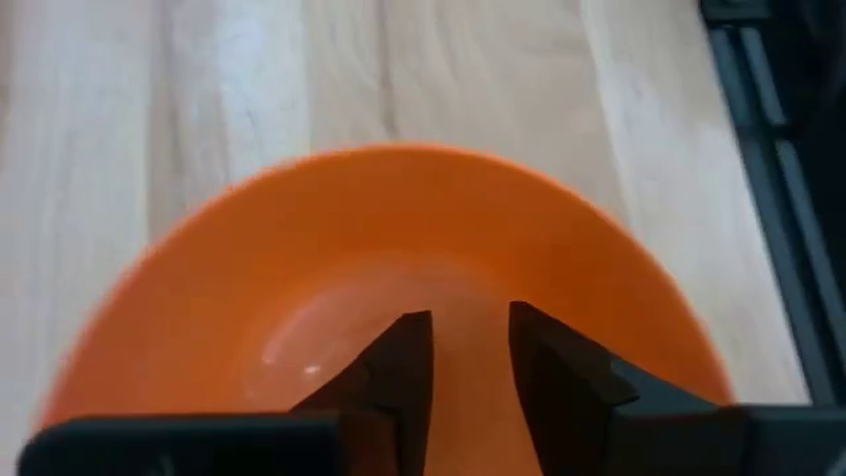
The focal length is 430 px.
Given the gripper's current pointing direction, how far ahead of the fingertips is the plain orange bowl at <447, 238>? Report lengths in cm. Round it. 2
